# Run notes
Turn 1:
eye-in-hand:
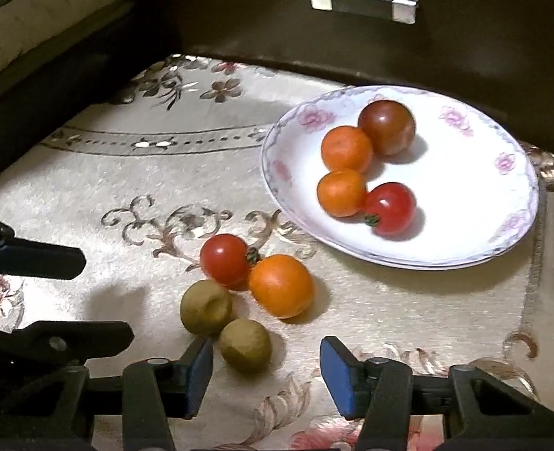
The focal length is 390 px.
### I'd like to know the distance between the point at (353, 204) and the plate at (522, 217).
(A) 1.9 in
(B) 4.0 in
B

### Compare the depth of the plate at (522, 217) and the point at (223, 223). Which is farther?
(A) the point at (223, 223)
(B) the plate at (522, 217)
A

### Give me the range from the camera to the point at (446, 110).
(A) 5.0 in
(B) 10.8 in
B

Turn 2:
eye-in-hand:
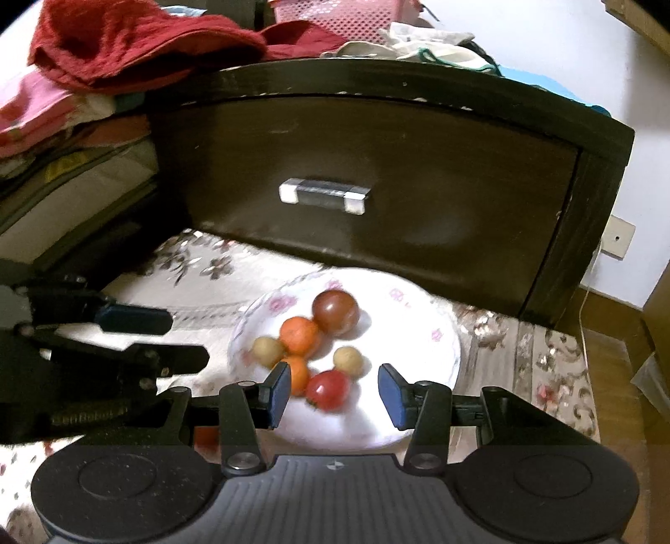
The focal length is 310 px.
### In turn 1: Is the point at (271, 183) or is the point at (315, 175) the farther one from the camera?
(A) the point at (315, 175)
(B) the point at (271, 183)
A

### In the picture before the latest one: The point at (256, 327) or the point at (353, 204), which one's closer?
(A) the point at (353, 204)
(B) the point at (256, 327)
B

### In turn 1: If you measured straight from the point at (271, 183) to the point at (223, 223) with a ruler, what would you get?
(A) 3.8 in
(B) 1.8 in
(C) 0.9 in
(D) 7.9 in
B

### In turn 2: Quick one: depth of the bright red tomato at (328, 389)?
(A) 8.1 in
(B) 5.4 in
A

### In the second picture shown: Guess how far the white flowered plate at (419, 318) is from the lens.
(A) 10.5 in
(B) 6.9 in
A

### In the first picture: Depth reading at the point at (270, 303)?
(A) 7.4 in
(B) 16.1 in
A

